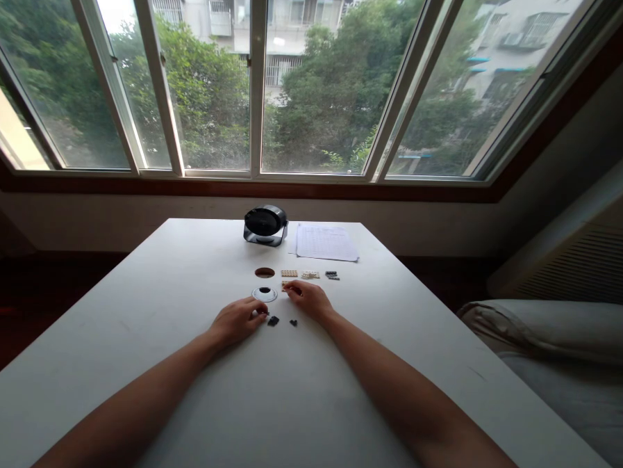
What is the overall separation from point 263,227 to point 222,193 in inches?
35.16

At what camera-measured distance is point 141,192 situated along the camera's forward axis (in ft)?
4.234

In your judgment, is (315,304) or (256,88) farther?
(256,88)

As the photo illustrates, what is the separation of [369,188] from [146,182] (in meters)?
1.488

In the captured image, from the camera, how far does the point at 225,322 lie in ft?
1.282

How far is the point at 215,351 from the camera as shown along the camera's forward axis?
1.162ft

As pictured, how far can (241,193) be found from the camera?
4.816 feet

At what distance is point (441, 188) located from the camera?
5.705 feet

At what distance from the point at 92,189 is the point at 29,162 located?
0.691 metres

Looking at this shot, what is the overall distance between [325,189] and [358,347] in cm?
129.5

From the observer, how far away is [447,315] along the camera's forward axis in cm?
60.3

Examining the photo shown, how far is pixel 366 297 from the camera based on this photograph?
622mm

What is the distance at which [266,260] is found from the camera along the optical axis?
2.300 feet

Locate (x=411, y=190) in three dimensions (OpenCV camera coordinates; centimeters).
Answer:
(65.4, -39.4, 169.7)

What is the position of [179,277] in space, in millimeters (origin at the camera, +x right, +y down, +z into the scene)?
(-382, 168, 557)

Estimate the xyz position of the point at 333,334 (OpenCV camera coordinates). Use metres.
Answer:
(0.039, 0.266, 0.449)

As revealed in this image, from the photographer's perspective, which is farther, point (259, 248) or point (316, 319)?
point (259, 248)

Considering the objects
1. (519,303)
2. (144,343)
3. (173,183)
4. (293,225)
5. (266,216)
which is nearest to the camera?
(144,343)

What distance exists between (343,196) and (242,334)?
144.8 centimetres

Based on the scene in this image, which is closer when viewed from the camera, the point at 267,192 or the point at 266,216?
the point at 266,216

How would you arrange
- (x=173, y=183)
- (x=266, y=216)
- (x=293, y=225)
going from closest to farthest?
(x=266, y=216) < (x=293, y=225) < (x=173, y=183)

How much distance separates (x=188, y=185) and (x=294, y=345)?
4.487 feet

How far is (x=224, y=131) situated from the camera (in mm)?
6247
